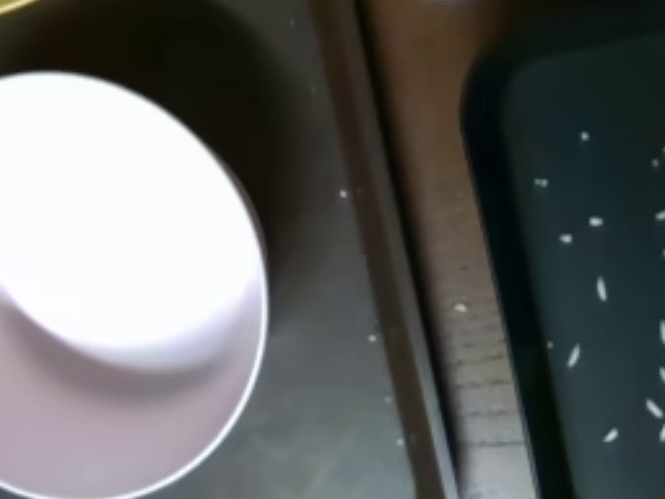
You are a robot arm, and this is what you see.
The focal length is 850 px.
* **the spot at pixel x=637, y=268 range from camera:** 24.5 cm
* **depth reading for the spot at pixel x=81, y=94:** 23.0 cm
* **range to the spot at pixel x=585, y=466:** 25.7 cm
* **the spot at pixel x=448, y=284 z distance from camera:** 25.5 cm
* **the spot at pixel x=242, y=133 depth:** 25.9 cm
